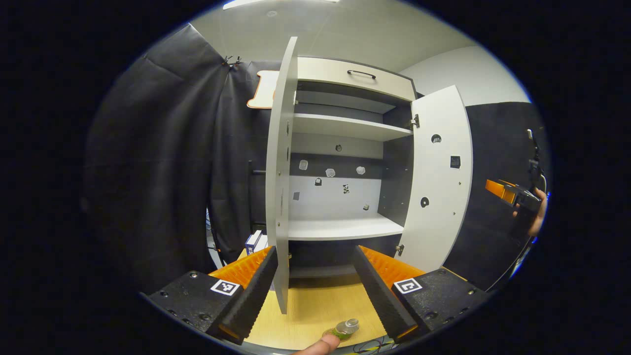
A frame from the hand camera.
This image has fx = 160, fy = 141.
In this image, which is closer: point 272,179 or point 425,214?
Point 272,179
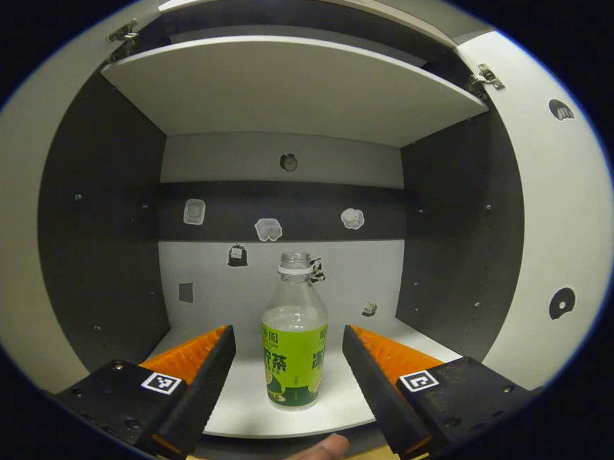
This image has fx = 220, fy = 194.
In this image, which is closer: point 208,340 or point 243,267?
Point 208,340
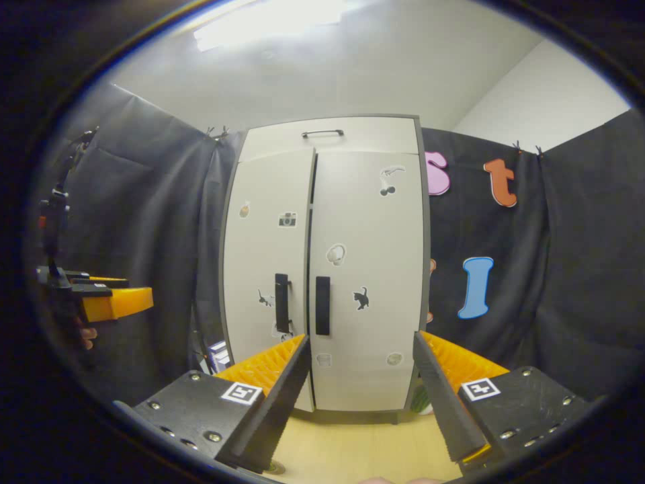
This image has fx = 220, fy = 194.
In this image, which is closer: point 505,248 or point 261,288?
Point 261,288
